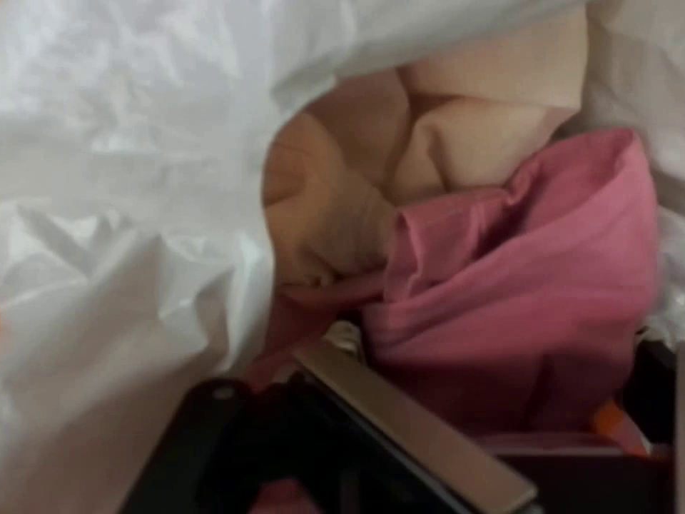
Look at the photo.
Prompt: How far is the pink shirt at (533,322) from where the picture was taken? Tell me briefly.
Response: Seen from the camera, the pink shirt at (533,322) lies at a depth of 4.6 in.

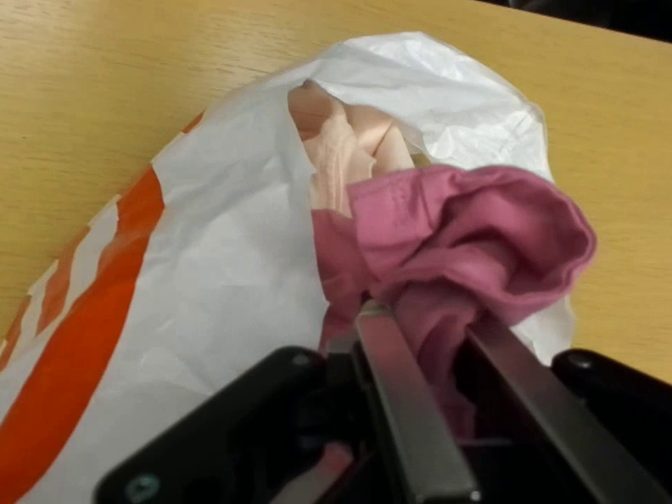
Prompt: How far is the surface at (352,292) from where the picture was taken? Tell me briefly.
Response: Seen from the camera, the surface at (352,292) lies at a depth of 6.6 in.

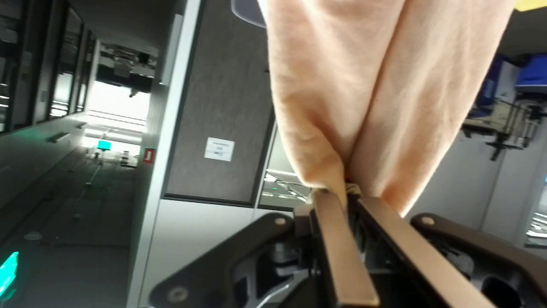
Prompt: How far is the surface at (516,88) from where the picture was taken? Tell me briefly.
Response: Seen from the camera, the surface at (516,88) lies at a depth of 178.0 in.

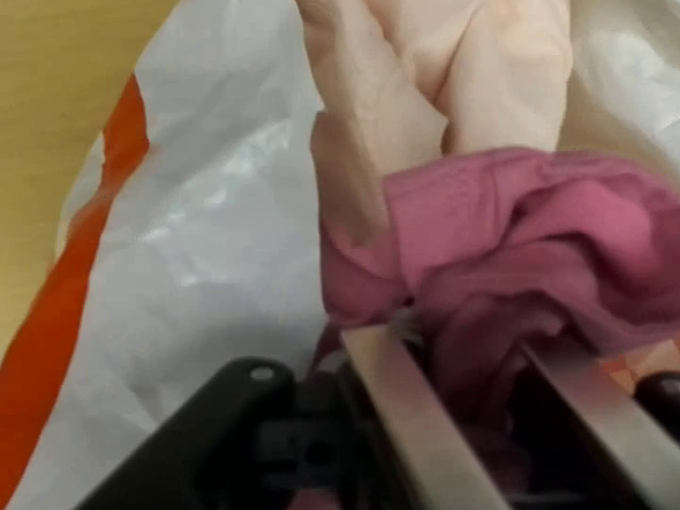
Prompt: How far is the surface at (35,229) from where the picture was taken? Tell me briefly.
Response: Seen from the camera, the surface at (35,229) lies at a depth of 15.7 in.

